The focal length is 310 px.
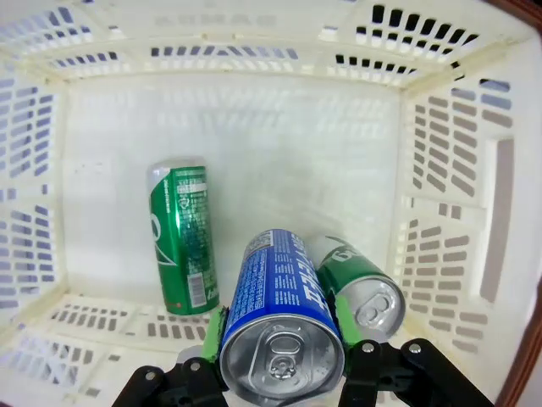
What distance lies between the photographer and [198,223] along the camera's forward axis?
24.9 cm

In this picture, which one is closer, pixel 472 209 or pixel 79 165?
pixel 472 209

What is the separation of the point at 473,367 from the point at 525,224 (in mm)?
102

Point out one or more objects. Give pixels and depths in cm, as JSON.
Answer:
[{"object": "blue can", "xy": [284, 305], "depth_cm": 10.5}, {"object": "green can", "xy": [182, 242], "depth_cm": 24.1}]

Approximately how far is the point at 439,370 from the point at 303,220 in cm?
22.4

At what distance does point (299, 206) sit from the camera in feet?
0.969

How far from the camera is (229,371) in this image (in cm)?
9.9

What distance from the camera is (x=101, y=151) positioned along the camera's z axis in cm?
27.6

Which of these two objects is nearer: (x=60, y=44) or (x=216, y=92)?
(x=60, y=44)

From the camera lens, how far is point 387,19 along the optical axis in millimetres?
147

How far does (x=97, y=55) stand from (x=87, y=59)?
1.6 cm

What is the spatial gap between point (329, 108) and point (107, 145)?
0.735ft

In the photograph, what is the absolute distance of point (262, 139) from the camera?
0.285 m

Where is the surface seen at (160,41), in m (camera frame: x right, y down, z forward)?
(-0.082, -0.123, 0.193)

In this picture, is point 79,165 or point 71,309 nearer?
point 71,309

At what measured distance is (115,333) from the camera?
0.227 m

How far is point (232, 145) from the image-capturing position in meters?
0.284

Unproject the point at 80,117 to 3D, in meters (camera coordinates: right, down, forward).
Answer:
(-0.200, -0.096, 0.270)
